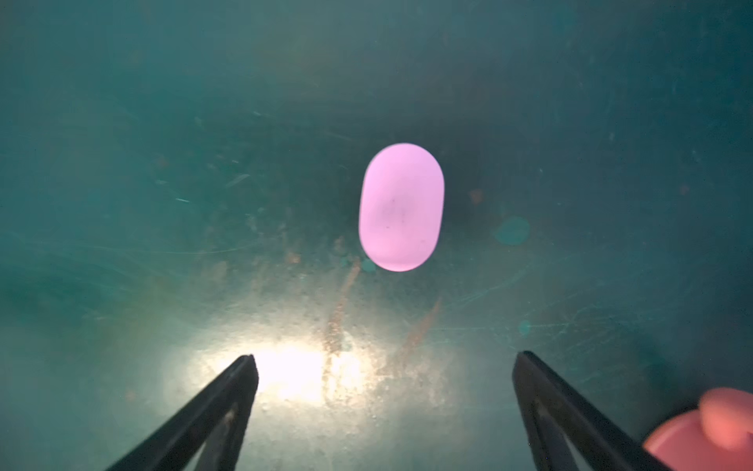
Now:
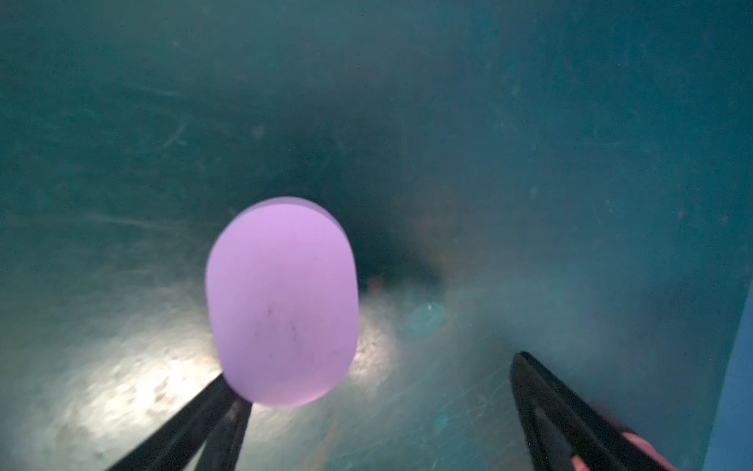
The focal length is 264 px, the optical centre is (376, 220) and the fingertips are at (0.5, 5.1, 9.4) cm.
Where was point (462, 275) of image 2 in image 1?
[544, 201]
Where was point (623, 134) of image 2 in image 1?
[706, 92]
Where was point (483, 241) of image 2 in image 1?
[563, 175]
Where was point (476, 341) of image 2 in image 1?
[557, 260]
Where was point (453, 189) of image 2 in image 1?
[538, 133]
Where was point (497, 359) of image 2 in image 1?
[578, 282]
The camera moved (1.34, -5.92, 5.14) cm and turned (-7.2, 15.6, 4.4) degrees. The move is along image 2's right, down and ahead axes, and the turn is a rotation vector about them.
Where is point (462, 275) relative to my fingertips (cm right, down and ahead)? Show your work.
In image 1: (544, 201)
Lens distortion: small
With the camera's turn undone = (544, 201) rotated by (7.2, -15.6, -4.4) degrees = (455, 162)
Disparity in y = 162 - 275 = -113 px
Pixels from centre = 162 - 220 = -58 px
Depth = (focal length × move down - pixels from centre × move ahead) / disparity = (264 × (-5.92) - (-58) × 5.14) / (-113) = (-1562.88 - (-298.12)) / (-113) = -1264.76 / (-113) = 11.2 cm
Right of the camera = (x - centre x) × depth / focal length = (462 - 376) × 11.2 / 264 = 3.6 cm
Down from the camera = (y - centre y) × depth / focal length = (275 - 220) × 11.2 / 264 = 2.3 cm
Offset = (right, down, depth) - fingertips = (3.6, 2.3, 11.2) - (0.5, 5.1, 9.4) = (3.1, -2.8, 1.8) cm
Between the fingers? no
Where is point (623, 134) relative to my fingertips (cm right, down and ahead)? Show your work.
In image 1: (706, 92)
Lens distortion: small
With the camera's turn undone = (706, 92) rotated by (7.2, -15.6, -4.4) degrees = (571, 67)
Disparity in y = 67 - 134 = -67 px
Pixels from centre = 67 - 220 = -153 px
Depth = (focal length × move down - pixels from centre × move ahead) / disparity = (264 × (-5.92) - (-153) × 5.14) / (-67) = (-1562.88 - (-786.42)) / (-67) = -776.46 / (-67) = 11.6 cm
Right of the camera ≈ 10.9 cm
Down from the camera ≈ -3.5 cm
Offset = (right, down, depth) - fingertips = (10.9, -3.5, 11.6) - (0.5, 5.1, 9.4) = (10.4, -8.6, 2.2) cm
Between the fingers? no
